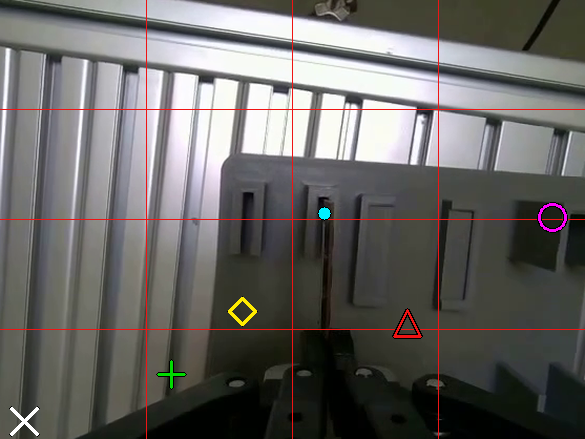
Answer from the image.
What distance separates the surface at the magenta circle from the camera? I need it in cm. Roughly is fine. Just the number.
20
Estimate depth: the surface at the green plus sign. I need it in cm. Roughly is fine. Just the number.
23
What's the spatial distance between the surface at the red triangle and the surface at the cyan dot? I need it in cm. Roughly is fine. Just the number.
8
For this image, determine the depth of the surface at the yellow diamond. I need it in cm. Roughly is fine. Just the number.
22
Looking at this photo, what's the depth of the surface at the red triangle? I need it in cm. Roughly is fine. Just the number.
23
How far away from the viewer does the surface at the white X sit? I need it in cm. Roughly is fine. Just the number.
23
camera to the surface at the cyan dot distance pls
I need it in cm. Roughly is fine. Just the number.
19
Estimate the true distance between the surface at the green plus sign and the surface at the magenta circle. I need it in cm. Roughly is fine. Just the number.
21
